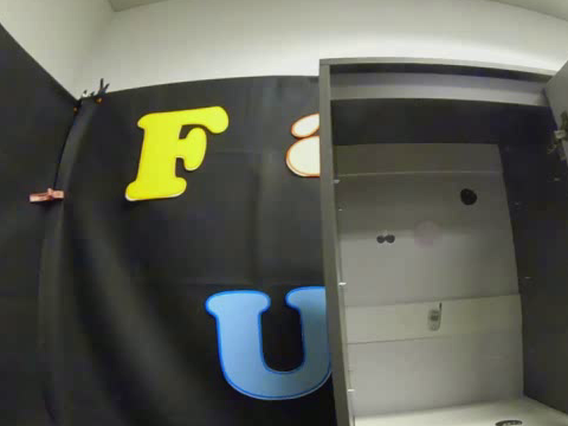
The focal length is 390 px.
Operator: Tell me the distance from the viewpoint to the cabinet at pixel (x=447, y=314). [m]
Robot: 0.66 m, roughly.
Operator: Which object lies further away from the lens, the point at (x=271, y=256) or the point at (x=560, y=241)?
Robot: The point at (x=271, y=256) is the farther one.
Operator: Distance from the cabinet at pixel (x=447, y=314) to the point at (x=271, y=256), in m?
Robot: It comes to 0.45 m.
Operator: Which is closer to the camera if you compare the point at (x=426, y=133) and the point at (x=534, y=52)?
Robot: That would be the point at (x=426, y=133).
Operator: Checking: how far is the point at (x=284, y=68) from my camera right now, in m?
Robot: About 1.18 m.
Operator: Please compare the point at (x=537, y=238) and the point at (x=175, y=352) and say which is nearer to the camera.
Robot: Going with the point at (x=537, y=238).
Operator: Distance of the point at (x=426, y=133) relative to the point at (x=534, y=52), in m?
Robot: ~1.08 m
